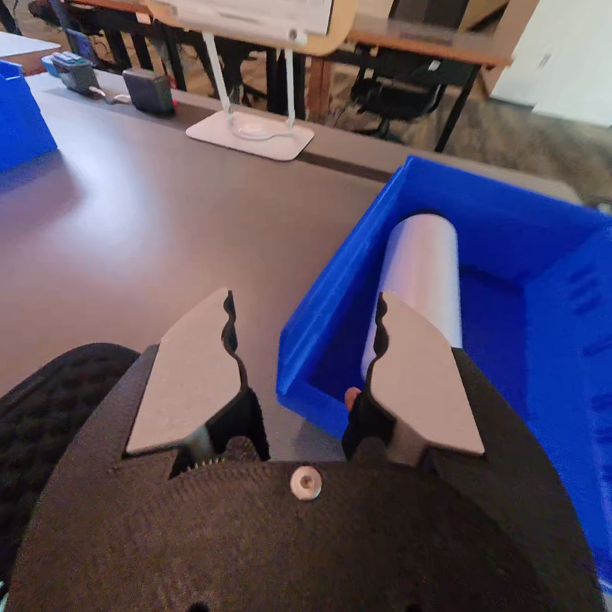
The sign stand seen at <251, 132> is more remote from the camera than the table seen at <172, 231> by 18.3 centimeters.
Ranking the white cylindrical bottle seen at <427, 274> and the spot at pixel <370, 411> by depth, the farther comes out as the white cylindrical bottle seen at <427, 274>.
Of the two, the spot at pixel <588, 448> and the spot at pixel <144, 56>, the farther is the spot at pixel <144, 56>.
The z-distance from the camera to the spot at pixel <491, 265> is 32.7 centimeters.
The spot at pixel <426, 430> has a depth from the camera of 6.4 centimeters.
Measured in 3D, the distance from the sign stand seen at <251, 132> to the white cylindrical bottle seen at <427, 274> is 47.2 centimeters.
